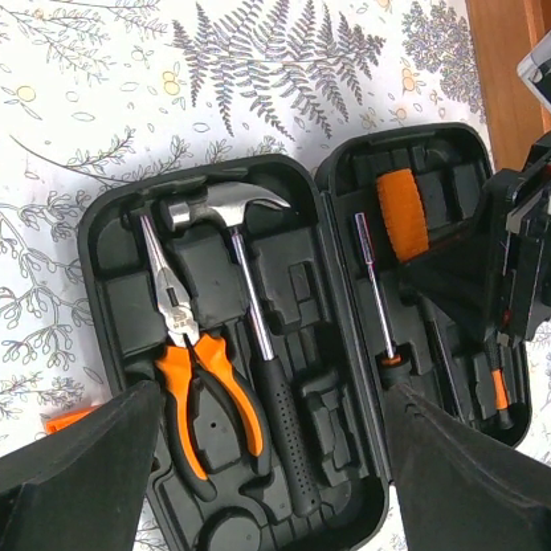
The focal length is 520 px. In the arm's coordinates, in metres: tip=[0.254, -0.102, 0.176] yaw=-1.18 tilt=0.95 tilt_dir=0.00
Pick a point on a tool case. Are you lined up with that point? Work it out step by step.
Tool case: at (243, 550)
Spot straight below the gripper: (148, 353)
Offset right in the picture ≈ 0.057 m
Offset up in the picture ≈ -0.122 m
Picture right, in the arm's axes = (cos(yaw), sin(yaw)) = (cos(-1.18), sin(-1.18)) = (0.381, -0.925)
Picture up, in the arm's axes = (-sin(yaw), cos(yaw)) = (0.925, 0.381)
Move = offset right × picture right + offset up × picture up = 0.057 × (0.381, -0.925) + (-0.122) × (0.925, 0.381) = (-0.091, -0.099) m
Goal = tip + move = (0.254, -0.102) + (-0.091, -0.099) = (0.163, -0.201) m
Distance to move = √((-0.091)² + (-0.099)²) = 0.134 m
Lined up (within 0.02 m)? 0.134 ≥ 0.02, so no
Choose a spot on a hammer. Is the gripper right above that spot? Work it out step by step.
Hammer: at (219, 204)
Spot straight below the gripper: (148, 353)
Offset right in the picture ≈ 0.039 m
Offset up in the picture ≈ 0.080 m
Picture right, in the arm's axes = (cos(yaw), sin(yaw)) = (cos(-1.18), sin(-1.18)) = (0.381, -0.925)
Picture up, in the arm's axes = (-sin(yaw), cos(yaw)) = (0.925, 0.381)
Move = offset right × picture right + offset up × picture up = 0.039 × (0.381, -0.925) + 0.080 × (0.925, 0.381) = (0.089, -0.006) m
Goal = tip + move = (0.254, -0.102) + (0.089, -0.006) = (0.343, -0.108) m
Distance to move = √(0.089² + (-0.006)²) = 0.089 m
Lined up (within 0.02 m)? 0.089 ≥ 0.02, so no
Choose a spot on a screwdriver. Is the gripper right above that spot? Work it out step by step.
Screwdriver: at (395, 370)
Spot straight below the gripper: (148, 353)
Offset right in the picture ≈ 0.161 m
Offset up in the picture ≈ -0.017 m
Picture right, in the arm's axes = (cos(yaw), sin(yaw)) = (cos(-1.18), sin(-1.18)) = (0.381, -0.925)
Picture up, in the arm's axes = (-sin(yaw), cos(yaw)) = (0.925, 0.381)
Move = offset right × picture right + offset up × picture up = 0.161 × (0.381, -0.925) + (-0.017) × (0.925, 0.381) = (0.046, -0.155) m
Goal = tip + move = (0.254, -0.102) + (0.046, -0.155) = (0.300, -0.257) m
Distance to move = √(0.046² + (-0.155)²) = 0.162 m
Lined up (within 0.02 m)? 0.162 ≥ 0.02, so no
